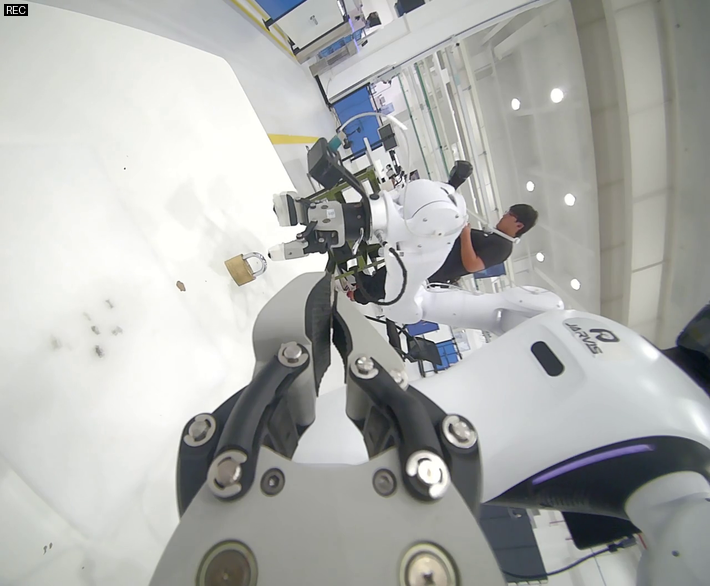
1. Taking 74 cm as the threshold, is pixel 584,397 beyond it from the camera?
No
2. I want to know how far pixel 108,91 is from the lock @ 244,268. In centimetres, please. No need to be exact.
Roughly 27 cm
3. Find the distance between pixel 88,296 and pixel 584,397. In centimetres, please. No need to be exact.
Roughly 55 cm
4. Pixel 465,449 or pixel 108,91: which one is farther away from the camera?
Pixel 108,91
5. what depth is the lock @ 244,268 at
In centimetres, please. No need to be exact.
Roughly 41 cm
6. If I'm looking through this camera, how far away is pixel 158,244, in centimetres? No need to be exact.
Roughly 31 cm
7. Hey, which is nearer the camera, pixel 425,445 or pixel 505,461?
Pixel 425,445
